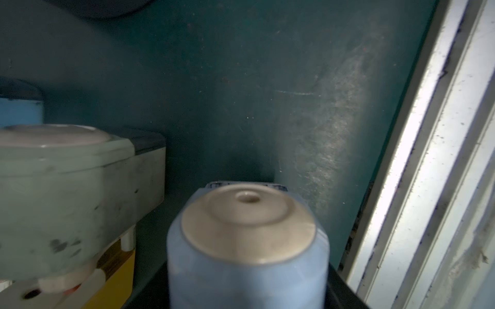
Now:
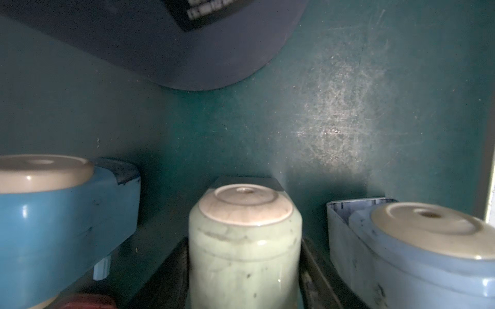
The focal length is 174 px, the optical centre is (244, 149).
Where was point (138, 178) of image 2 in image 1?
[39, 101]
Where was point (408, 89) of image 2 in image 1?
[312, 42]
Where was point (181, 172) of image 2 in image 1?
[81, 103]
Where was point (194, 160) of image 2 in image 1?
[92, 92]
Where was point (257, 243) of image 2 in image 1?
out of view
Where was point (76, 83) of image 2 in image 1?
out of view
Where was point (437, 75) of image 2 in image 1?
[349, 28]
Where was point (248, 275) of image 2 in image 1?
out of view
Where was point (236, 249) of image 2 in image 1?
out of view
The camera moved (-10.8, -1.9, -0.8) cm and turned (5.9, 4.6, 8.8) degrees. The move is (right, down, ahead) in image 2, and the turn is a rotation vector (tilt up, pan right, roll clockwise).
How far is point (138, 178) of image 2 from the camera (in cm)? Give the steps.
Same point in image 1: (39, 101)
Lens distortion: small
With the camera's turn undone = (39, 101) rotated by (-5.9, -4.6, -8.8) degrees = (1, 151)
Shift in x = 1 - 138 = -137 px
Pixels from centre = 1 - 244 = -243 px
Depth = (focal length * move right - pixels from centre * move ahead) / shift = (174 * (-10.8) - (-243) * (-0.8)) / (-137) = (-1879.2 - 194.4) / (-137) = -2073.6 / (-137) = 15.1 cm
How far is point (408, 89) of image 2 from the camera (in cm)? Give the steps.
Same point in image 1: (312, 42)
Lens distortion: small, but non-square pixels can throw off triangulation
Depth by eye ≈ 14.3 cm
